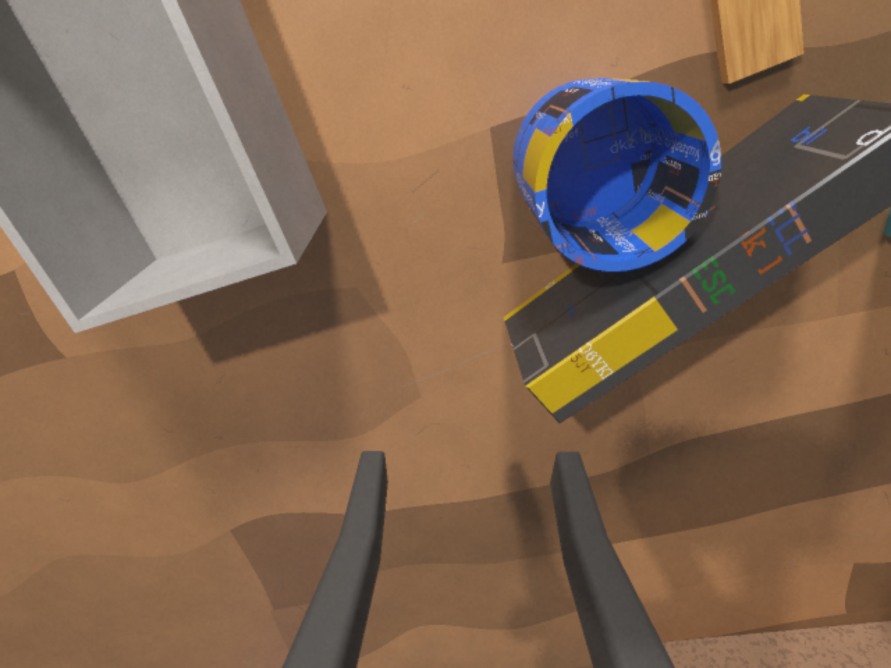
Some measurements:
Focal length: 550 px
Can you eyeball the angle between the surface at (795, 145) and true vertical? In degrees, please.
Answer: 0
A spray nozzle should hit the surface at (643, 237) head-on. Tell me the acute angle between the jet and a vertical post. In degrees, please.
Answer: 90
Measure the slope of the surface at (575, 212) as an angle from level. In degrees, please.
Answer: 0
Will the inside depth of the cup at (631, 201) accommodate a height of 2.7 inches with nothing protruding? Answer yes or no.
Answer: no
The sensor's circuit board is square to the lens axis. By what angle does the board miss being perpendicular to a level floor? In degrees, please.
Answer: 63
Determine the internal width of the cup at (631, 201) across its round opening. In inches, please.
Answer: 1.8
